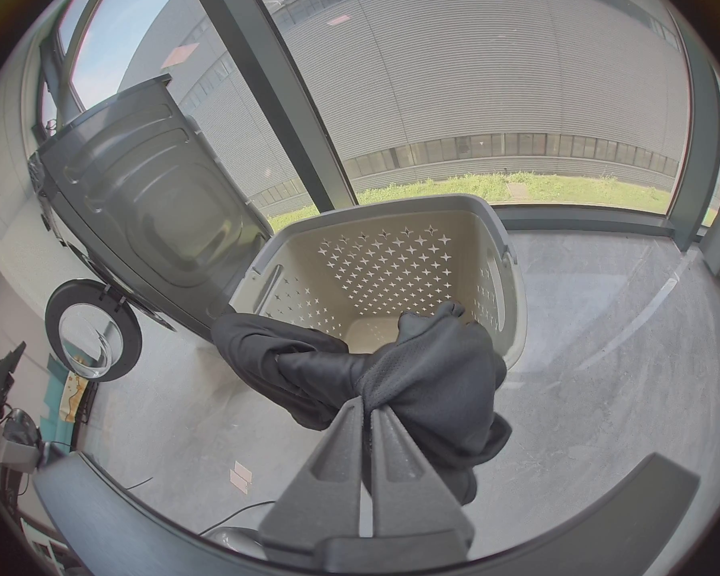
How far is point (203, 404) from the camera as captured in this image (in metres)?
0.620

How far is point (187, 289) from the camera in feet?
1.299

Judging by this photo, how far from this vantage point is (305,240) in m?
0.389

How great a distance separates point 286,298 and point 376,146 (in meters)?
0.553

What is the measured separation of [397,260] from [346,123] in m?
0.502

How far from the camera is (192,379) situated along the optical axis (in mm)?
723

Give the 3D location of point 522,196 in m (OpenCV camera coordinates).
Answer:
(0.560, -0.318, 0.568)

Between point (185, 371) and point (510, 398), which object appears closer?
point (510, 398)

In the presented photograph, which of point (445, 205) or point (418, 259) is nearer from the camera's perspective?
point (445, 205)

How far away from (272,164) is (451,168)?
24.97 inches

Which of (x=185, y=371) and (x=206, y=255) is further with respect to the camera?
(x=185, y=371)

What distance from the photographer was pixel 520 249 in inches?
22.06

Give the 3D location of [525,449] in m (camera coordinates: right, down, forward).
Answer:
(0.332, 0.323, 0.275)

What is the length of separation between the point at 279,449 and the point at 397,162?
3.050 feet

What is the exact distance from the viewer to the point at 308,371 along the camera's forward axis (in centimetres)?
20.6

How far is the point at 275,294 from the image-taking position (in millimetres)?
372

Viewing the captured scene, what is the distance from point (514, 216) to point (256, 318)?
80.2cm

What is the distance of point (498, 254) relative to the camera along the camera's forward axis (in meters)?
0.202

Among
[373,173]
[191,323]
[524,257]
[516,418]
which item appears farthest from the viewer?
[373,173]

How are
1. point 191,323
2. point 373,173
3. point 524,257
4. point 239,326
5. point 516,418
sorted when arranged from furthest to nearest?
1. point 373,173
2. point 524,257
3. point 191,323
4. point 516,418
5. point 239,326

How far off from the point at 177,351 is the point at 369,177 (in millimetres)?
1298

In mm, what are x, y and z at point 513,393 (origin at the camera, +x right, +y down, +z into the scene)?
(334, 228, 356)

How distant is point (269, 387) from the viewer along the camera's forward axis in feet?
0.761
